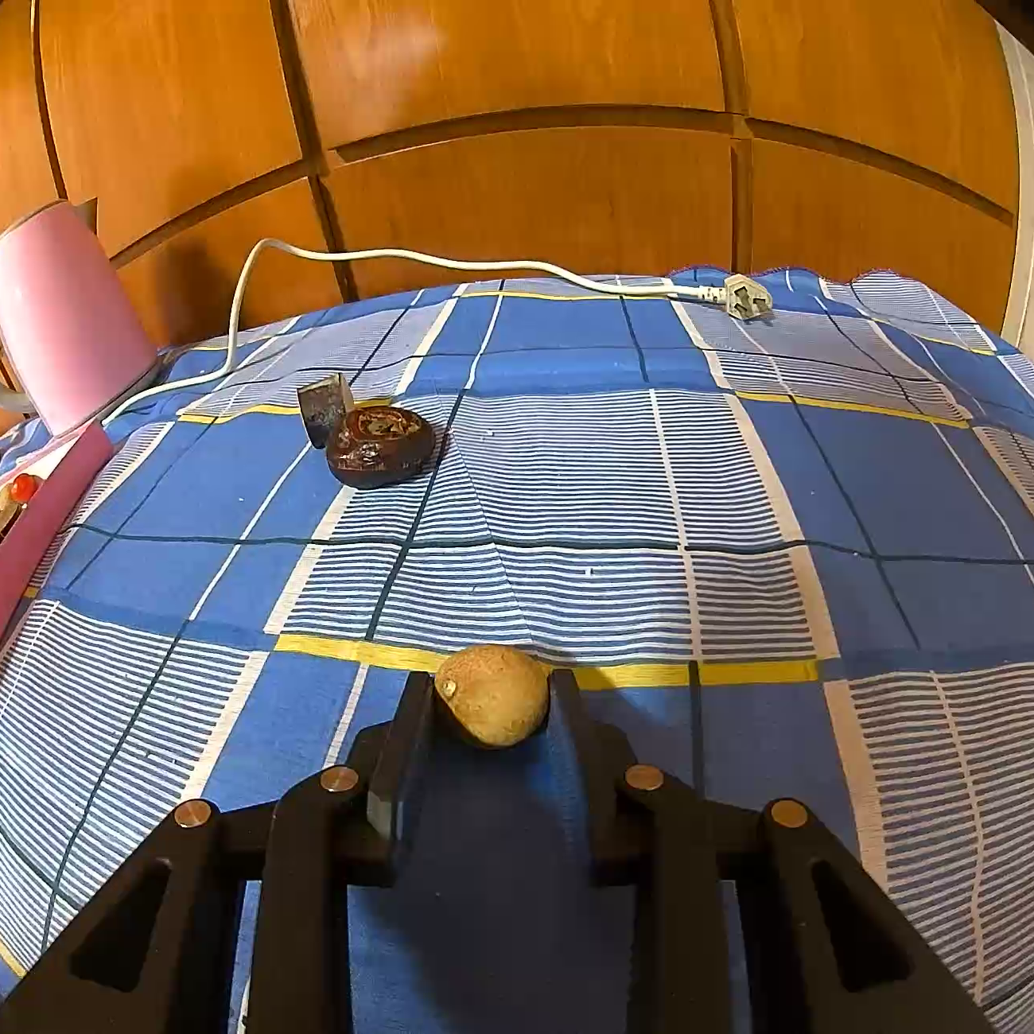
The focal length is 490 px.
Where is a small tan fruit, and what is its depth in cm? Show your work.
Location: (494, 694)
Endpoints: (487, 747), (495, 645)
Size in pixels = √((495 − 487)² + (747 − 645)²) = 102 px
True size ≈ 2.4 cm
Depth = focal length × true size ÷ size in pixels = 490 × 2.4 ÷ 102 = 11.5 cm
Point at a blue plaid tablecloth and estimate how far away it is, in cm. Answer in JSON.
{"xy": [659, 493], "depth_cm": 17.0}
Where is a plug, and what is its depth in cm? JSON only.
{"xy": [747, 300], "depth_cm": 27.4}
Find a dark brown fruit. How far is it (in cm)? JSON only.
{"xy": [381, 445], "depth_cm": 18.8}
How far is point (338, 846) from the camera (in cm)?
6.3
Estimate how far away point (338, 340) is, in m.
0.339
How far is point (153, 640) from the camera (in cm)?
15.1
